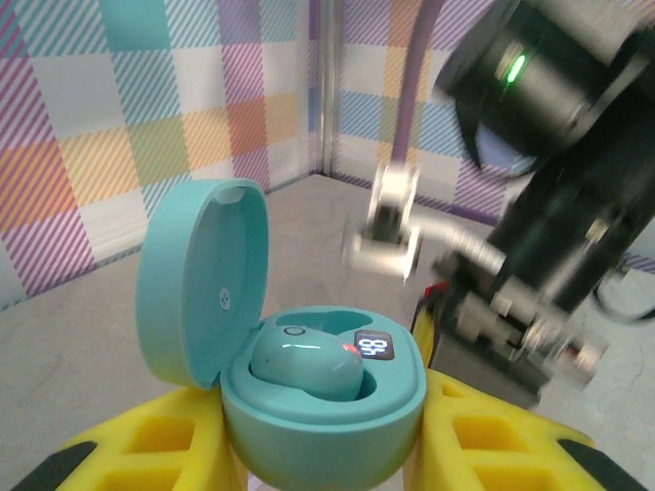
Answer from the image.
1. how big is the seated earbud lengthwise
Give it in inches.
0.8
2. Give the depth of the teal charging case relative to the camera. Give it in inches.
3.1
